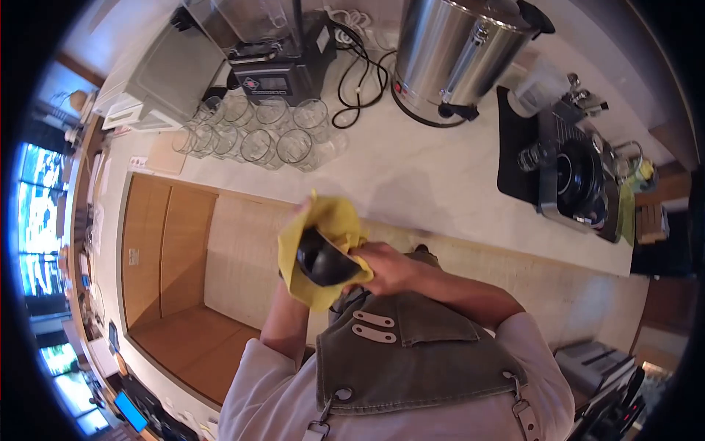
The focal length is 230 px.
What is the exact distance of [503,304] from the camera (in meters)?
0.339

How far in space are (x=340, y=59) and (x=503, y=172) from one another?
0.615 m

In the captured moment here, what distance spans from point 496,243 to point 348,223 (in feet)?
1.568

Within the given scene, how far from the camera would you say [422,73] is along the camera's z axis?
1.445ft

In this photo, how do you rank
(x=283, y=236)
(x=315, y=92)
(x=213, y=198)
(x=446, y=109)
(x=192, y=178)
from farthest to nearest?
(x=213, y=198)
(x=192, y=178)
(x=315, y=92)
(x=446, y=109)
(x=283, y=236)

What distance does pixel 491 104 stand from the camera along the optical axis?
1.894 feet

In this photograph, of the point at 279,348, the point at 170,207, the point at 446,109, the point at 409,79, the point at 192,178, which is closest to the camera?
the point at 279,348

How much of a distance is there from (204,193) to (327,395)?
1.554 m

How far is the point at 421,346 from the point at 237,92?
2.864 ft

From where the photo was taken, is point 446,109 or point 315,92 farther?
point 315,92

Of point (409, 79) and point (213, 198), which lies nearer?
point (409, 79)

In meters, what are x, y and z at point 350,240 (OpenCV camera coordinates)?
(-0.015, 0.024, 0.299)

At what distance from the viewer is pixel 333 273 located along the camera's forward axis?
0.309 metres

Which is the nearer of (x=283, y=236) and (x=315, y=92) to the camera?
(x=283, y=236)

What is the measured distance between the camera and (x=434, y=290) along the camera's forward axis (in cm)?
33.9

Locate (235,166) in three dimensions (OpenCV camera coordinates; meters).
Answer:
(-0.378, -0.166, 0.588)

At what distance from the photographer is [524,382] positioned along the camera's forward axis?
15.8 cm

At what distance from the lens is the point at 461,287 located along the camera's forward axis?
0.347 m

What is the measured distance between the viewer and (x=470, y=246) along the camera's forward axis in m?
1.401

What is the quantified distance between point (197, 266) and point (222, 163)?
3.825ft

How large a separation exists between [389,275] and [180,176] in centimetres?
79.3

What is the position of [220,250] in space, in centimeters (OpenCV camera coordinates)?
(-112.2, 22.8, 153.9)

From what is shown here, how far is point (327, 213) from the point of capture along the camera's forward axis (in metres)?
0.296
